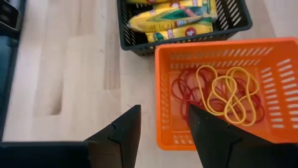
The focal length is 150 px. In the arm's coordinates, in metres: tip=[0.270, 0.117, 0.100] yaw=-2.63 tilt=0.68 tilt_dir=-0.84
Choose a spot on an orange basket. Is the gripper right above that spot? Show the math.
Orange basket: pixel (223, 88)
Spot straight below the gripper: (170, 119)
Error right in the image ≈ 0.073 m
Error up in the image ≈ 0.040 m
Image right, in the arm's axes = (cos(yaw), sin(yaw)) = (cos(-2.63), sin(-2.63)) = (-0.872, -0.490)
Image up, in the arm's axes = (-sin(yaw), cos(yaw)) = (0.490, -0.872)
Move = error right × image right + error up × image up = 0.073 × (-0.872, -0.490) + 0.040 × (0.490, -0.872) = (-0.044, -0.071) m
Target = tip + move = (0.270, 0.117) + (-0.044, -0.071) = (0.226, 0.046) m
Length of the move = √((-0.044)² + (-0.071)²) = 0.084 m
Lined up (within 0.02 m)? 0.084 ≥ 0.02, so no
